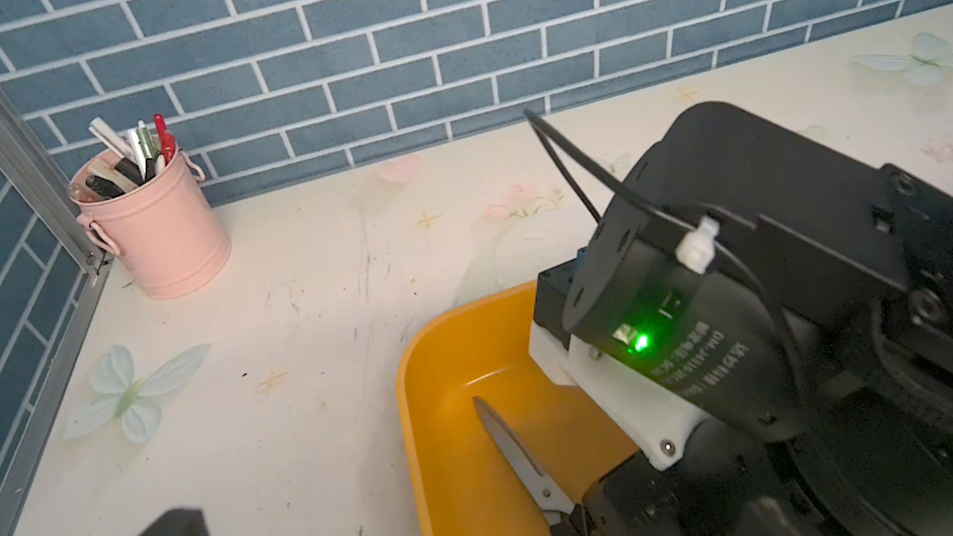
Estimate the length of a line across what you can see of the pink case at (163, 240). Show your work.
True size: about 10.8 cm
Opposite edges: (136, 188), (190, 292)
Size in pixels = sqrt((190 - 136)^2 + (292 - 188)^2) = 117 px
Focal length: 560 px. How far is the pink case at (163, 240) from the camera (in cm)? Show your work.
Depth = focal length * true size / size in pixels = 560 * 10.8 / 117 = 51.7 cm
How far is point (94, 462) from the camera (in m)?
0.423
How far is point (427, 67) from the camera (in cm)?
63.1
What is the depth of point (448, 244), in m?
0.521
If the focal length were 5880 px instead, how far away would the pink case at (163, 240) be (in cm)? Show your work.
Depth = focal length * true size / size in pixels = 5880 * 10.8 / 117 = 542.8 cm
